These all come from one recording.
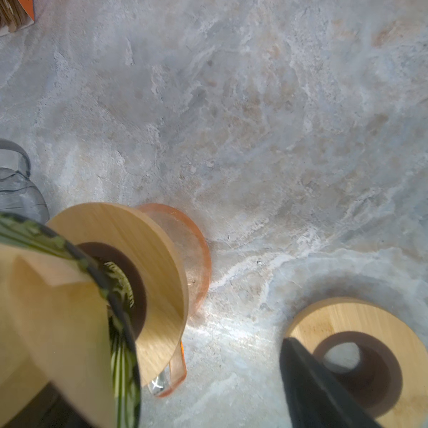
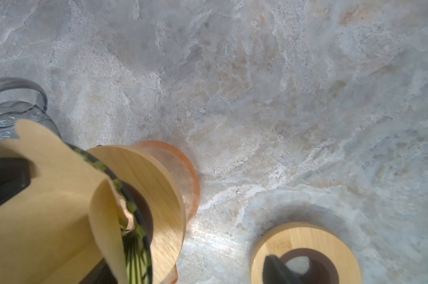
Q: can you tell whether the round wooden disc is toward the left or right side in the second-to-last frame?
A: right
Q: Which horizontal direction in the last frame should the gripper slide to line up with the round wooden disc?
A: left
